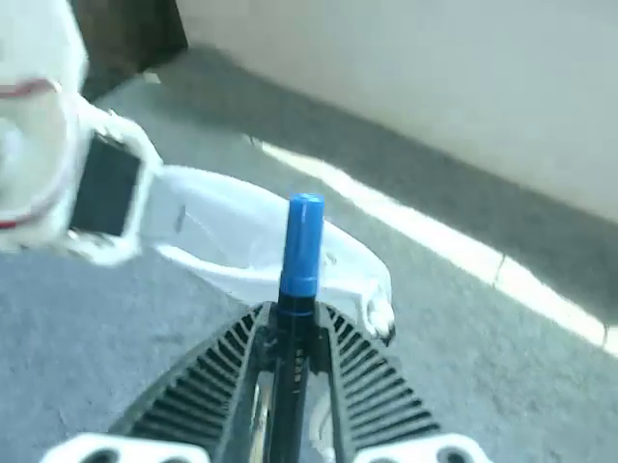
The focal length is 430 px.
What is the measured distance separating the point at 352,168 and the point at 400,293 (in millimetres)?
177

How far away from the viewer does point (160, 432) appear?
7.9 centimetres

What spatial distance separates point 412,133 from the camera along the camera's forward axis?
537 millimetres

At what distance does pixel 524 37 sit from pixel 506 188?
0.158 meters

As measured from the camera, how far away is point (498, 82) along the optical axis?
1.396 feet

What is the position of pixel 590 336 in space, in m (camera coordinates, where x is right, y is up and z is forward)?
(0.226, -0.087, 0.365)

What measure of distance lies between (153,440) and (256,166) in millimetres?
466

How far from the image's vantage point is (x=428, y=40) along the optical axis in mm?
445

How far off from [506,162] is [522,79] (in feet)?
0.318

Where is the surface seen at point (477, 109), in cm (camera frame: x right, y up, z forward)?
(16.6, 12.9, 45.9)

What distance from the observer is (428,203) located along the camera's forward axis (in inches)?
18.57

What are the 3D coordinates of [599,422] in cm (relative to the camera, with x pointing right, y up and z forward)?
(20.7, -14.1, 32.1)

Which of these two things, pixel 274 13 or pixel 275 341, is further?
pixel 274 13

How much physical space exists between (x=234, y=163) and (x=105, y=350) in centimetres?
25.4

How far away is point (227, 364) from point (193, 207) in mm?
113

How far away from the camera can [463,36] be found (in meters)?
0.418

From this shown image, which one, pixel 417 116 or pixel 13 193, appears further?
pixel 417 116

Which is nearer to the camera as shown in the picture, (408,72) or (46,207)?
(46,207)

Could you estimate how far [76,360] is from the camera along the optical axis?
1.244 feet

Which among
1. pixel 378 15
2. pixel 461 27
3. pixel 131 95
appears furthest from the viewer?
pixel 131 95

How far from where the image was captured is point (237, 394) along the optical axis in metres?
0.091

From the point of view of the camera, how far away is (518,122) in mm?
439

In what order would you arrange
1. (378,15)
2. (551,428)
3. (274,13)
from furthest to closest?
(274,13)
(378,15)
(551,428)
